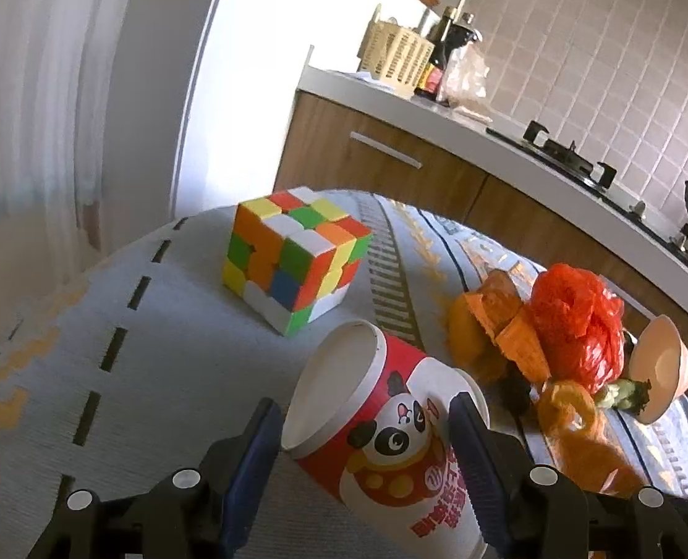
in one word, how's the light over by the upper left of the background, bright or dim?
bright
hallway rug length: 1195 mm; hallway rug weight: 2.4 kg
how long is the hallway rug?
the hallway rug is 1195 mm long.
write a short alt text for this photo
a gripper approaches a tipped-over panda cup on a table with a puzzle cube and food scraps in a kitchen.
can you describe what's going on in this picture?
a dark gripper is reaching toward a paper cup with a cartoon panda on it, lying on its side on a cloth-covered table. a scrambled puzzle cube sits behind it, and on the right there's a crumpled red plastic bag with orange peels and other scraps. in the background is a kitchen counter with wooden cabinets, a stove, a basket and some bottles.
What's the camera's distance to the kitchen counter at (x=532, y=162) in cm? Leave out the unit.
49.5
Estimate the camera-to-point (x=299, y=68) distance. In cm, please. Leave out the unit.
64.0
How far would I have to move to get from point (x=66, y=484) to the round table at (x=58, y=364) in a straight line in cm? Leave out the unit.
5.9
